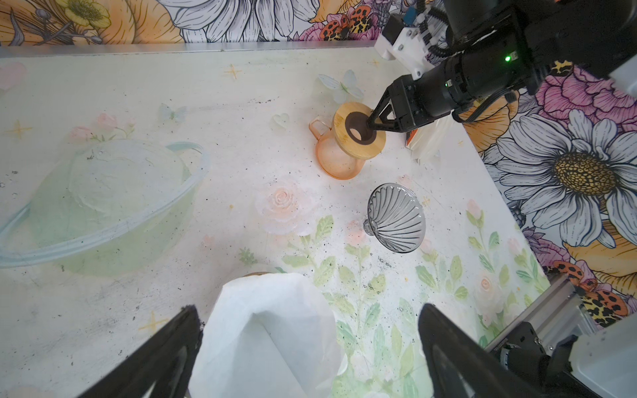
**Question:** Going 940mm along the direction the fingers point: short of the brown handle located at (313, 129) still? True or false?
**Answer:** false

